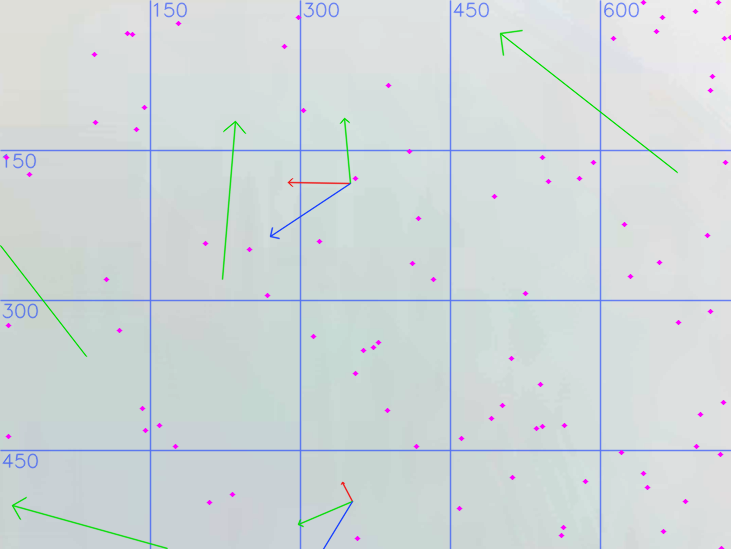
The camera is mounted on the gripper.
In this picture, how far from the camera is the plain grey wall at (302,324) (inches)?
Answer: 15
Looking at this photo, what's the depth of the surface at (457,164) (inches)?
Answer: 14
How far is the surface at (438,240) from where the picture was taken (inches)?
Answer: 15
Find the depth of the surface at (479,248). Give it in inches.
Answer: 15
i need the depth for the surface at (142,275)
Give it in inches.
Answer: 15
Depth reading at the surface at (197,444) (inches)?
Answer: 16
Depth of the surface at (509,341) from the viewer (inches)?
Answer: 15
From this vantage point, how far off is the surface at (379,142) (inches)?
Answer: 14
